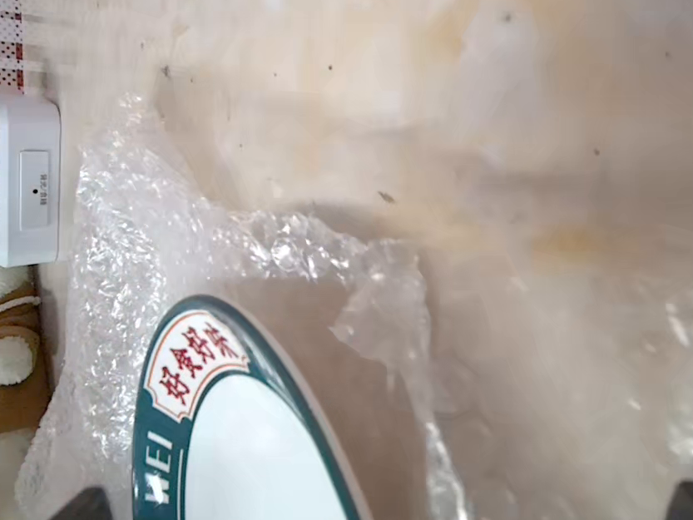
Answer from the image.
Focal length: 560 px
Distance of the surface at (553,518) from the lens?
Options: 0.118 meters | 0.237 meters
0.118 meters
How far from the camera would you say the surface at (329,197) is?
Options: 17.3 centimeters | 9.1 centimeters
17.3 centimeters
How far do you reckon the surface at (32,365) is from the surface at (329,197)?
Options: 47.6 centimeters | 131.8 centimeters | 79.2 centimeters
47.6 centimeters
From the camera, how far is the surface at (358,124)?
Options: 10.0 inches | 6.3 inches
6.3 inches
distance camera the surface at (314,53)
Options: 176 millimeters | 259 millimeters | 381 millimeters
176 millimeters
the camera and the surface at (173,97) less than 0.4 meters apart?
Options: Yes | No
Yes
